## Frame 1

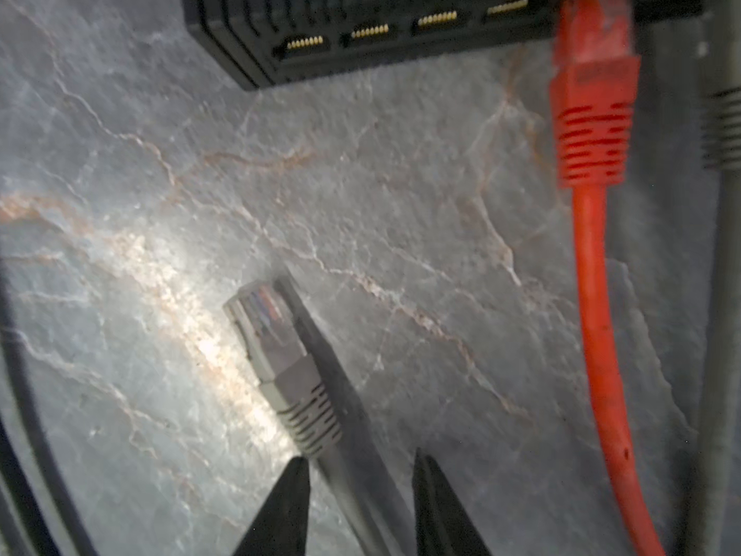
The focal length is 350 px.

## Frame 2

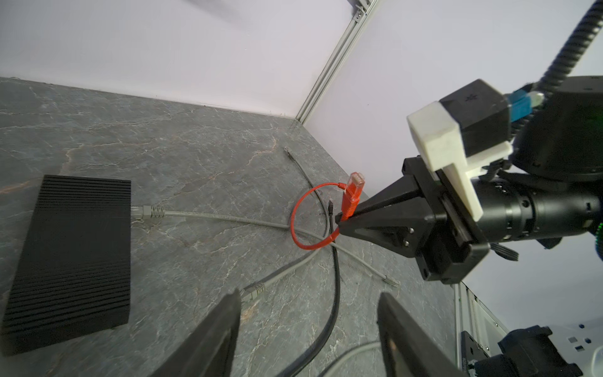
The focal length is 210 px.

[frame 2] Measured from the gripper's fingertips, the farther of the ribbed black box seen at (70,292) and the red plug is the ribbed black box.
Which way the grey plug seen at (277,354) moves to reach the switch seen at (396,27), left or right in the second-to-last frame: right.
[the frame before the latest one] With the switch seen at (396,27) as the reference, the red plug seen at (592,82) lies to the right in the picture.
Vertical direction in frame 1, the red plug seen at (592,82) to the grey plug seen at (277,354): down.
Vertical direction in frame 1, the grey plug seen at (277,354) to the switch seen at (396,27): up.
